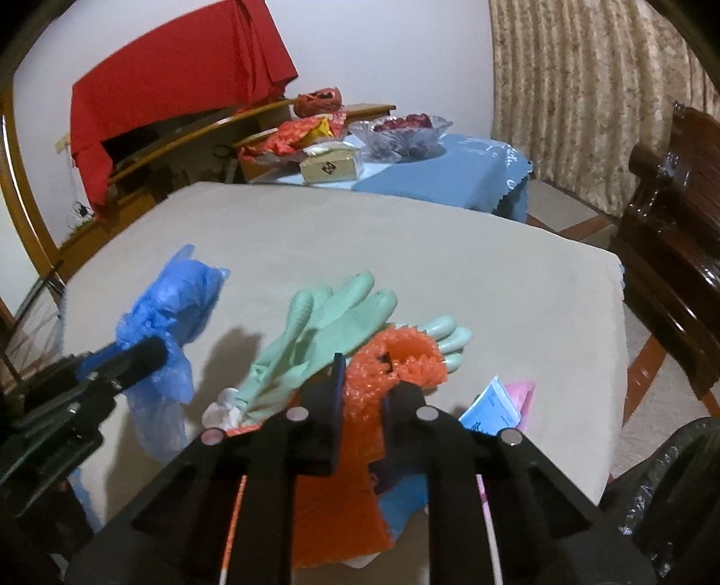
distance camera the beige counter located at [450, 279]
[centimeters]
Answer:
28
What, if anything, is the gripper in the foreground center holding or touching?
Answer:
It appears to be gripping an orange, bumpy-textured item.
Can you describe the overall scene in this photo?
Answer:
A robot's grippers reach over a pale, rounded-corner table in a room, with pale green rubber gloves, an orange textured item and some small pink and blue items on it. Behind it are a blue-covered table with a bowl and packages, and a red cloth draped over something. A patterned curtain and a dark carved wooden chair are on the right, with a black bag-like item in the lower right corner.
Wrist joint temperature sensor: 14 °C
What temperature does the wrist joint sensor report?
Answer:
14 °C
